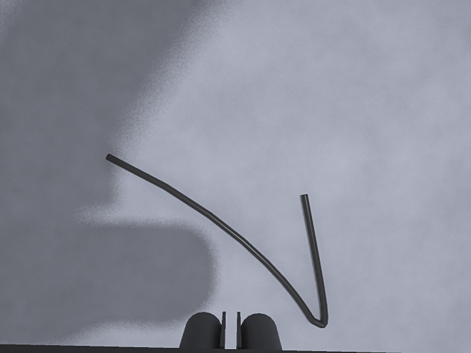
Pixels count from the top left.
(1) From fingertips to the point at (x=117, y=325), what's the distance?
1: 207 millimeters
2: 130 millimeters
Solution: 1: 207 millimeters
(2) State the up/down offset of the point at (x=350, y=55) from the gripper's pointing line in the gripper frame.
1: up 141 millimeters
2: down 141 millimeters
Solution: 1: up 141 millimeters
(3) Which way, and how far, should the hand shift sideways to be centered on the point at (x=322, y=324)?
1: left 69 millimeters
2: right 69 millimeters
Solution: 2: right 69 millimeters
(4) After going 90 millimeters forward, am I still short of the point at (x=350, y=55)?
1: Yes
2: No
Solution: 1: Yes
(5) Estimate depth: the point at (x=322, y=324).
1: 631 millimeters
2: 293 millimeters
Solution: 2: 293 millimeters
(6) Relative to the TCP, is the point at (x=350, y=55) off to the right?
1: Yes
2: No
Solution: 1: Yes
